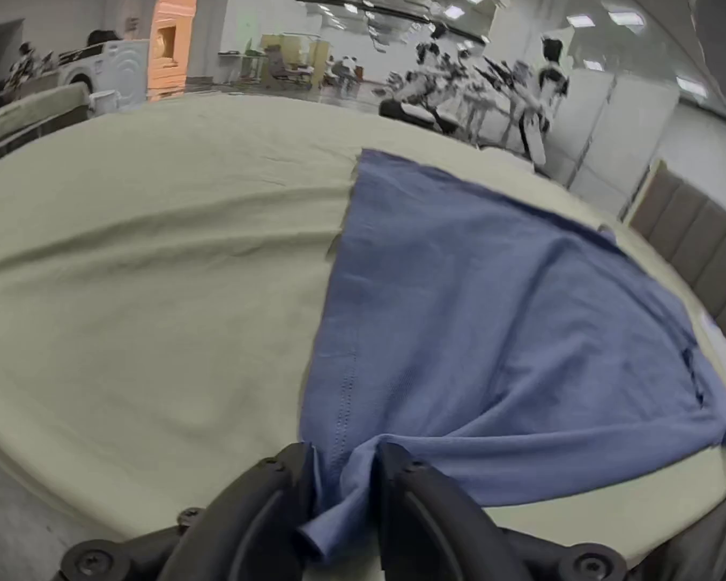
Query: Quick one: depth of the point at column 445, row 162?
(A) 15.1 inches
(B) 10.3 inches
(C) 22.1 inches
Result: C
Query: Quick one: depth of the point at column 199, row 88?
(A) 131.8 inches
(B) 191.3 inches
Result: B
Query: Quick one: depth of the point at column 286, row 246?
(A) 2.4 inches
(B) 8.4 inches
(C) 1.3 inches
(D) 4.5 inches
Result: B
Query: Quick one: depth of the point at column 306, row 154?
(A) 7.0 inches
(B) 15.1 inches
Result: B
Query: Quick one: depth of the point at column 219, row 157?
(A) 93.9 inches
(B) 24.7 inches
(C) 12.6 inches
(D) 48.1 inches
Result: C
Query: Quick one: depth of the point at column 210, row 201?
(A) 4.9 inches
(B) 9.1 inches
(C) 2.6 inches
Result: B
